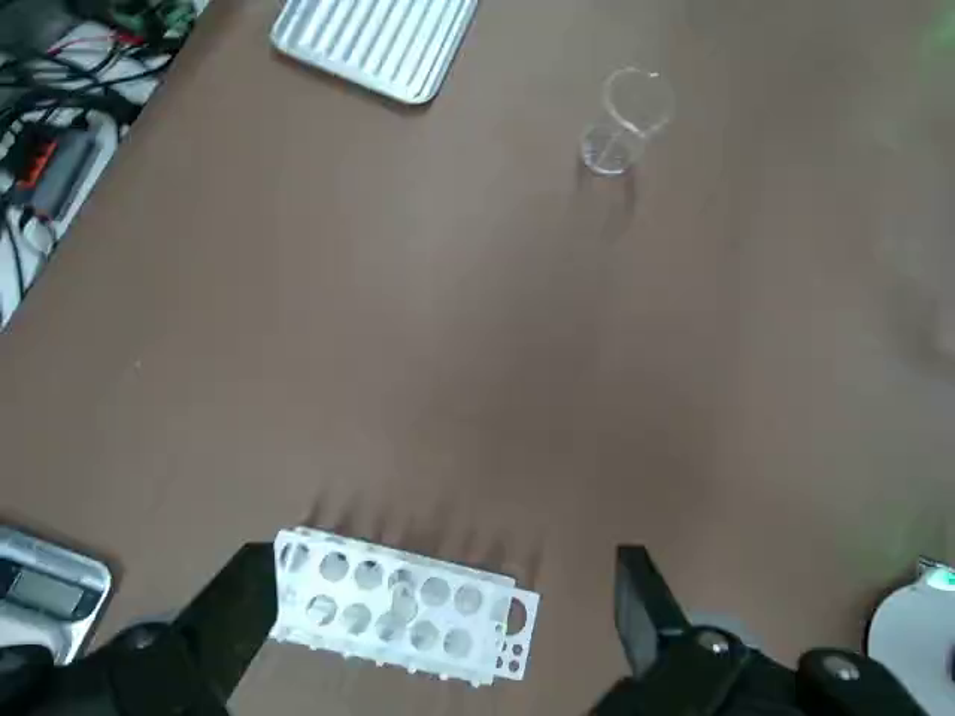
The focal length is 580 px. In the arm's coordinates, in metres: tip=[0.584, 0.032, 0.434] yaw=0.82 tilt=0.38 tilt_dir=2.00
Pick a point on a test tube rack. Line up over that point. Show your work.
Test tube rack: at (399, 603)
Spot straight below the gripper: (413, 513)
Error right in the picture ≈ -0.012 m
Error up in the picture ≈ -0.070 m
Picture right, in the arm's axes = (cos(yaw), sin(yaw)) = (cos(0.82), sin(0.82)) = (0.682, 0.731)
Picture up, in the arm's axes = (-sin(yaw), cos(yaw)) = (-0.731, 0.682)
Move = error right × picture right + error up × picture up = -0.012 × (0.682, 0.731) + (-0.070) × (-0.731, 0.682) = (0.043, -0.057) m
New position = tip + move = (0.584, 0.032) + (0.043, -0.057) = (0.627, -0.025) m
Length of the move = √(0.043² + (-0.057)²) = 0.071 m
Lined up already (within 0.02 m)? 0.071 ≥ 0.02, so no
